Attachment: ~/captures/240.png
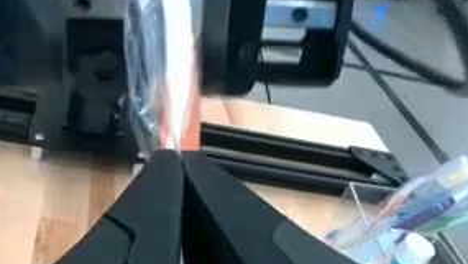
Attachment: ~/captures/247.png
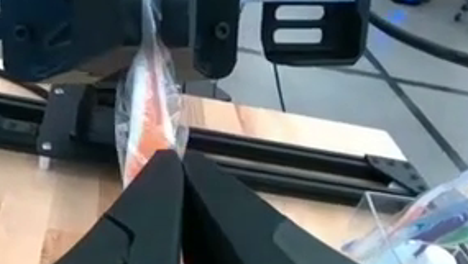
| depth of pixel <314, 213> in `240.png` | 61.1 cm. |
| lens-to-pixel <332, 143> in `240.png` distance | 73.1 cm. |
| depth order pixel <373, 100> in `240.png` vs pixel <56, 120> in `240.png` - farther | Pixel <373, 100> in `240.png`. |
